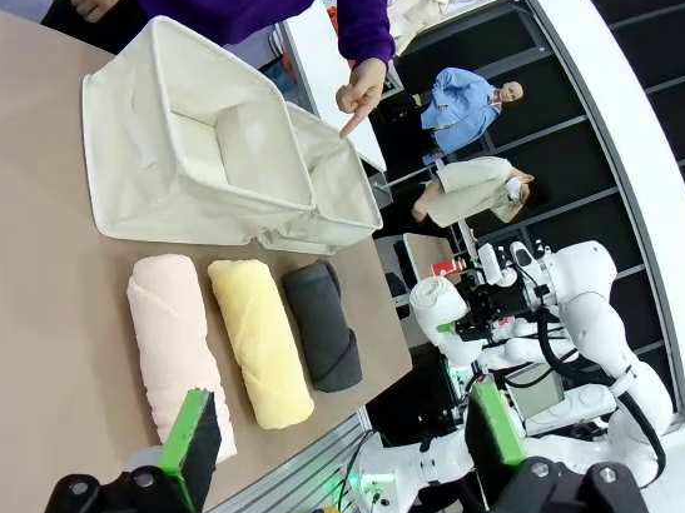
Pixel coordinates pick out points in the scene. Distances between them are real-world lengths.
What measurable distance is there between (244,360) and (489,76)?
175.57 inches

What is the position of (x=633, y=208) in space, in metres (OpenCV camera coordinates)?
(2.646, -0.458, 3.546)

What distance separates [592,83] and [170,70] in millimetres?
4211

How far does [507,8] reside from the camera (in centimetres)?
408.4

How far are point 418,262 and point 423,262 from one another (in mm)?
76

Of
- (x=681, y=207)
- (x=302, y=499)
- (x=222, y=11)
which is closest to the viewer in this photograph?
(x=222, y=11)

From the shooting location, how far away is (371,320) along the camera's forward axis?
104.0 cm

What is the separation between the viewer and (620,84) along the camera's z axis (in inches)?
136.27

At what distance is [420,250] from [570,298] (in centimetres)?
146.2

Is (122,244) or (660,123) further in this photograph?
(660,123)

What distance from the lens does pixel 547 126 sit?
13.064ft

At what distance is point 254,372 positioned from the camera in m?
0.536

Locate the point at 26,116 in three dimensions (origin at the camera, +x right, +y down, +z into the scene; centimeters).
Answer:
(-33.1, -15.0, 38.1)

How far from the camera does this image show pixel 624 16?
338.9 cm

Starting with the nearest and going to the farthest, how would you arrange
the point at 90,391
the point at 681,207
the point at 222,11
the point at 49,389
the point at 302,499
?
1. the point at 49,389
2. the point at 90,391
3. the point at 222,11
4. the point at 302,499
5. the point at 681,207

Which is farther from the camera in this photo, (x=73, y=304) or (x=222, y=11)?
(x=222, y=11)

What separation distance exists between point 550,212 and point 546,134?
760 millimetres

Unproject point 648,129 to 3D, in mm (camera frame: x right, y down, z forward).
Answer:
(2764, -1172, 3358)

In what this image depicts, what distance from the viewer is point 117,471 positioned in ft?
1.149

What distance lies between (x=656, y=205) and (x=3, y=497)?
4.386 metres

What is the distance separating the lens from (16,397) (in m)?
0.291

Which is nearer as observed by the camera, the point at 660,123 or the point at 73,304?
the point at 73,304

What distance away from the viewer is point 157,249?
511 millimetres
